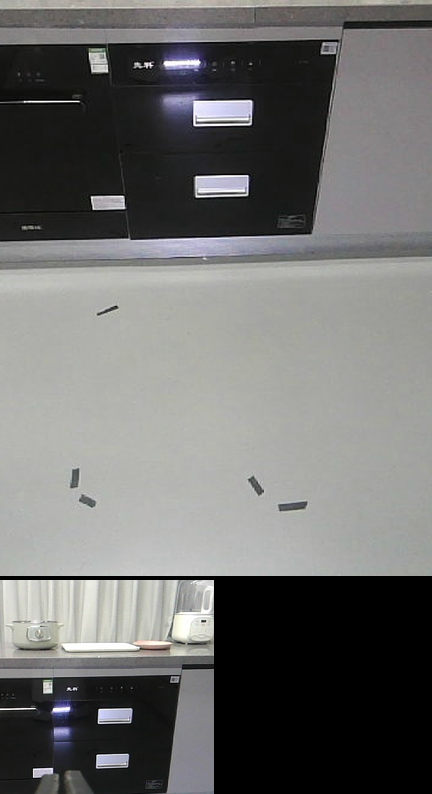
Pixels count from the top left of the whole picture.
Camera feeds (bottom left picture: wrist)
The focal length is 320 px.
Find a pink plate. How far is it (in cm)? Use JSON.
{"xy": [152, 644], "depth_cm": 168.8}
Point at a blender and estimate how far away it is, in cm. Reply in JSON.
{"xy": [195, 610], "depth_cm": 190.6}
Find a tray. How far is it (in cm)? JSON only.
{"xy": [100, 647], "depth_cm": 168.1}
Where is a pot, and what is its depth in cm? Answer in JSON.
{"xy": [35, 634], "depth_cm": 156.6}
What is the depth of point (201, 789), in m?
1.706
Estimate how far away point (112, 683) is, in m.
1.471
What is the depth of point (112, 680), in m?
1.466
